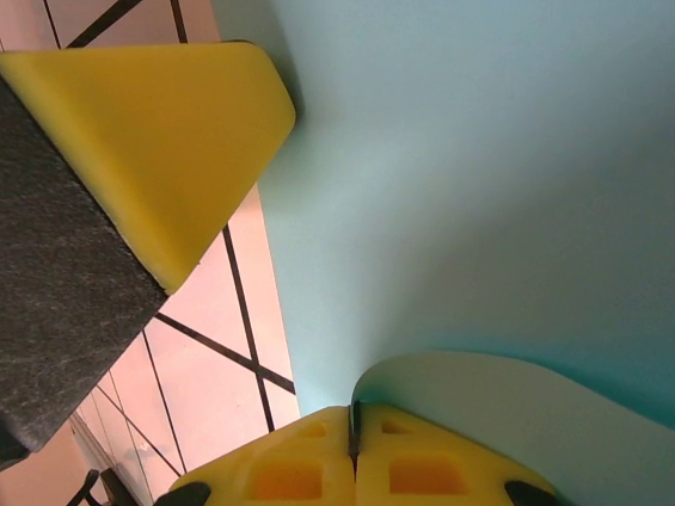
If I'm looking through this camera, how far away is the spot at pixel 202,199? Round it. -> Roughly 7 centimetres.
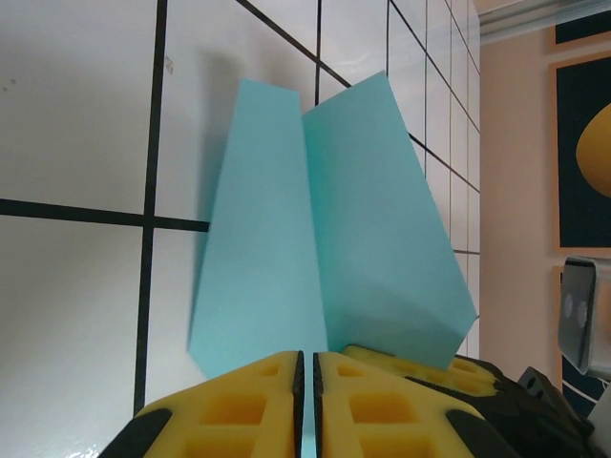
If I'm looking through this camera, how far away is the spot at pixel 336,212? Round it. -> Roughly 16 centimetres.
